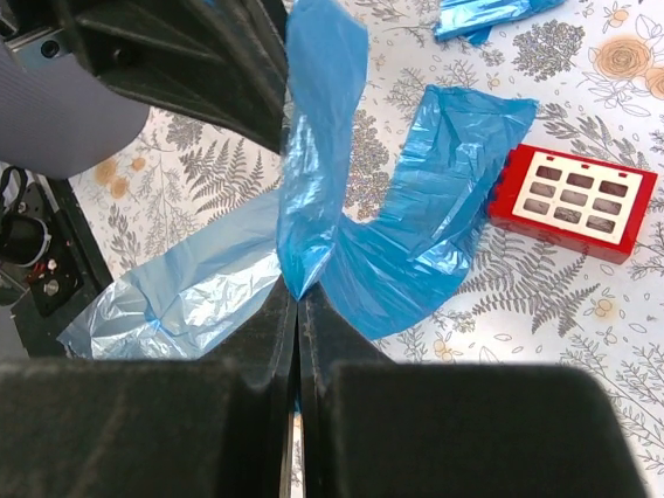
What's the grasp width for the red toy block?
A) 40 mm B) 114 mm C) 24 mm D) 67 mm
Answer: D
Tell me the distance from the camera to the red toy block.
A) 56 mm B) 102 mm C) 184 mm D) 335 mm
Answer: D
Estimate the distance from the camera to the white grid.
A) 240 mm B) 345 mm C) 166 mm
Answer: B
